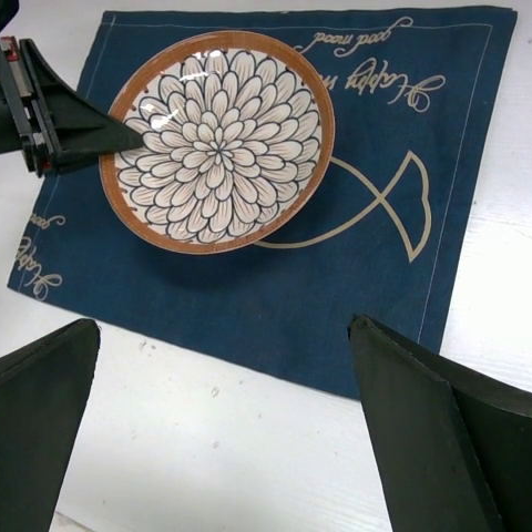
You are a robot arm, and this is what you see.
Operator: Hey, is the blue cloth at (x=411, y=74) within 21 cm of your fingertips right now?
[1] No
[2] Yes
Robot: 1
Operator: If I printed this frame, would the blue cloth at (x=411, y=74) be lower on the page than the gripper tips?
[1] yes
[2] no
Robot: 2
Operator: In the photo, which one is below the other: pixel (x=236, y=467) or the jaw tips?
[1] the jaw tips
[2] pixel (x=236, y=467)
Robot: 2
